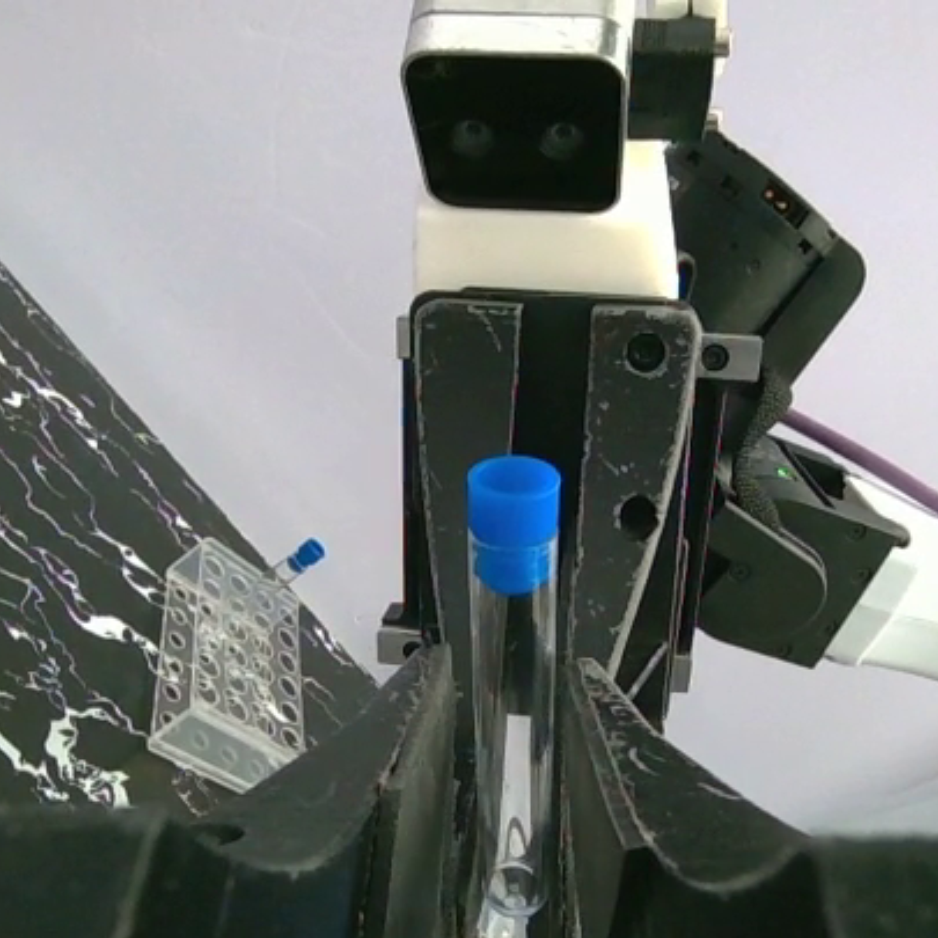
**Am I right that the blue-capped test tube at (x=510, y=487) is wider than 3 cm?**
nope

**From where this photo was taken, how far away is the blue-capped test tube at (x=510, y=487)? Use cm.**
12.1

